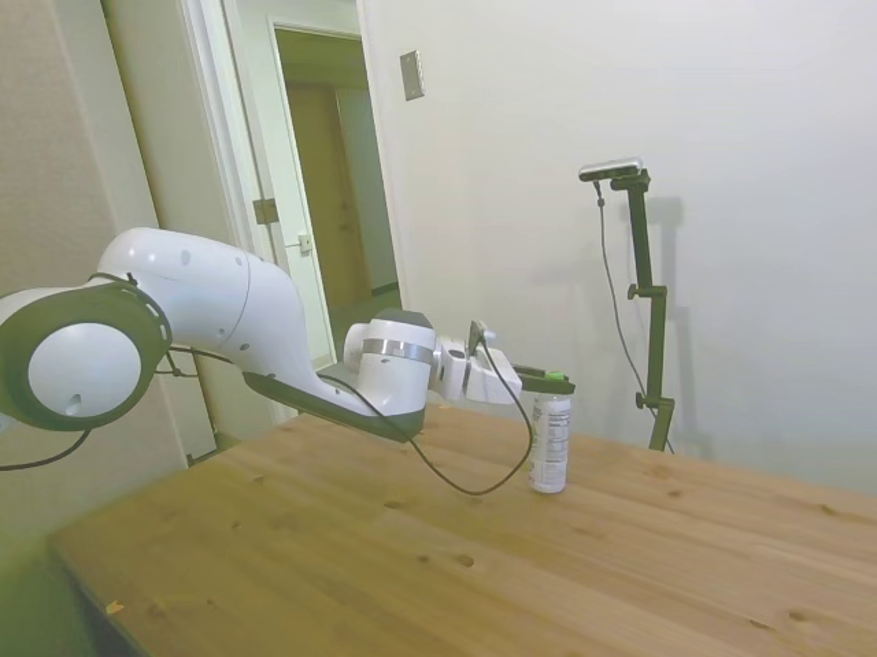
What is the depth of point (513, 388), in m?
0.74
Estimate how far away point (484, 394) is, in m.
0.74
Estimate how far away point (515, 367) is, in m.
0.85
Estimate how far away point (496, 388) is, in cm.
74.0
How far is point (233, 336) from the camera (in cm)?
54.3
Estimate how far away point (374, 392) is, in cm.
68.8
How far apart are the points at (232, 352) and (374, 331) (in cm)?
20.1
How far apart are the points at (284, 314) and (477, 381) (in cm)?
29.1
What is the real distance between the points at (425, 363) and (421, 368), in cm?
1.1
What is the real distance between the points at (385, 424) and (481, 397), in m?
0.15
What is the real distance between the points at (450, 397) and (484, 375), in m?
0.06
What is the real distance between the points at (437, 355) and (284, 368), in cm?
26.7
